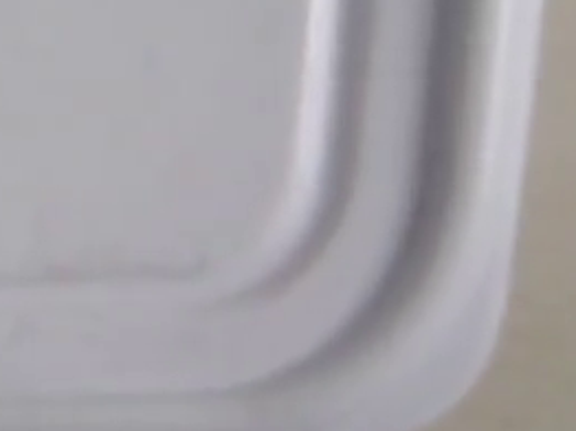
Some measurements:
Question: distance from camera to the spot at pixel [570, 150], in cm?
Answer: ~15.0 cm

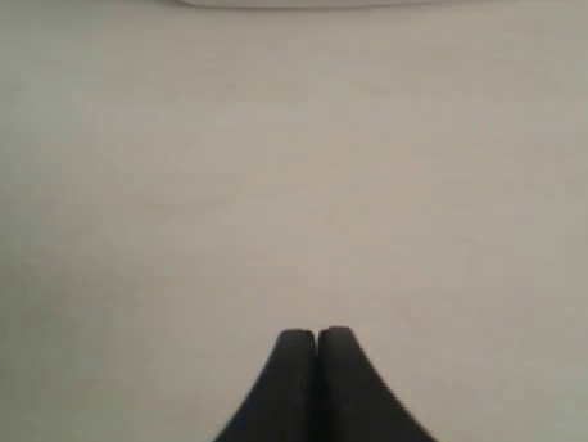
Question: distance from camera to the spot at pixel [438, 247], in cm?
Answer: ~21.0 cm

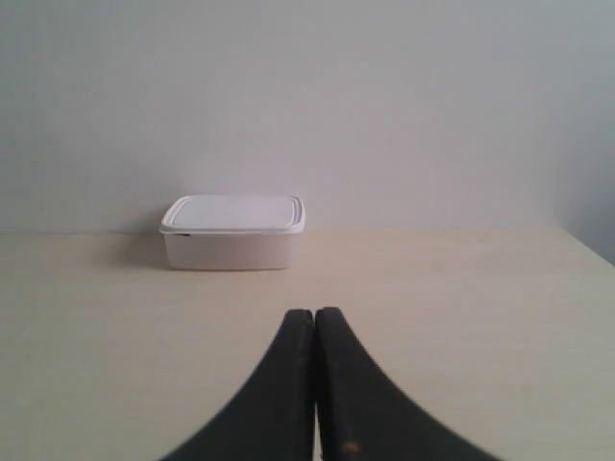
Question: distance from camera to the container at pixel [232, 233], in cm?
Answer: ~59.4 cm

